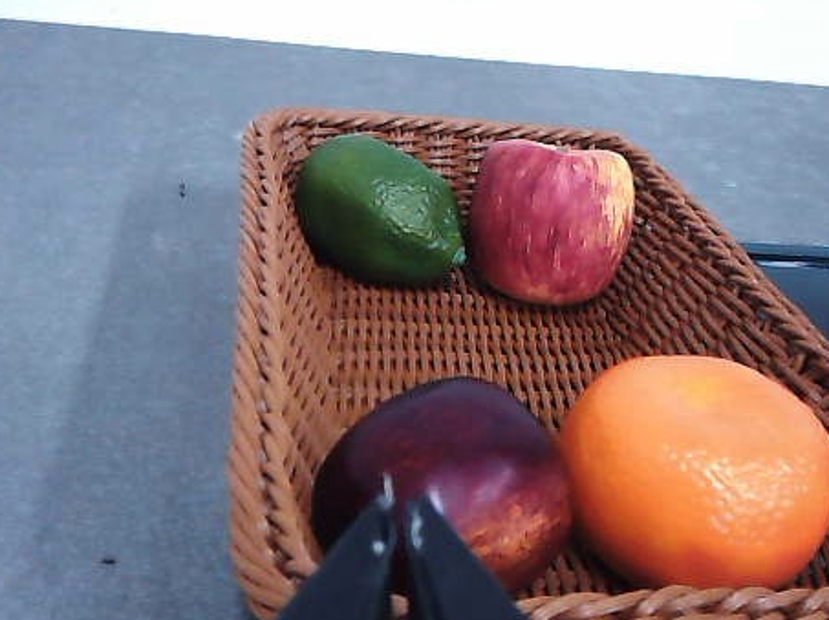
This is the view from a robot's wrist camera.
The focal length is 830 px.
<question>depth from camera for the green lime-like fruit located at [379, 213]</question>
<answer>The depth is 34.5 cm.</answer>
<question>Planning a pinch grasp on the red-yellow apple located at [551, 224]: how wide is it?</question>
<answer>6.8 cm</answer>
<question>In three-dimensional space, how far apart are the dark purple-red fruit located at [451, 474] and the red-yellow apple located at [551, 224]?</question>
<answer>I get 16.3 cm.</answer>
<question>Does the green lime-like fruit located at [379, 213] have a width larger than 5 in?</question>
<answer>no</answer>
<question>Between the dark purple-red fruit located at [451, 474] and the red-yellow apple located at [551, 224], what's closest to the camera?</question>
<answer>The dark purple-red fruit sits closer.</answer>
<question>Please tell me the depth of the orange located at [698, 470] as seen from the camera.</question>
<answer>It's roughly 21.5 cm from the lens.</answer>
